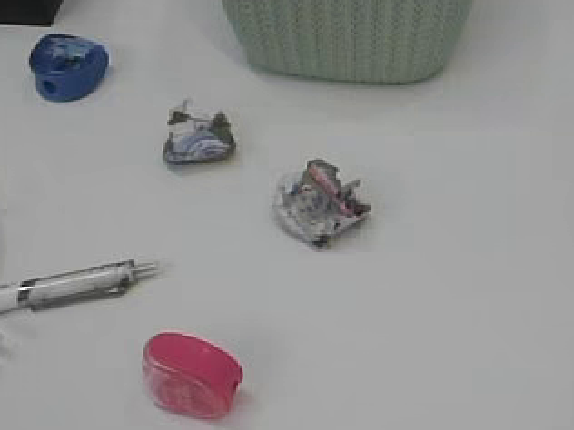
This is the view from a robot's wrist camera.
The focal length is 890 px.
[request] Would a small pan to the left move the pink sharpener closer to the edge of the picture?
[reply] no
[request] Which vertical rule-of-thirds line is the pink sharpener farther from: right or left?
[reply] right
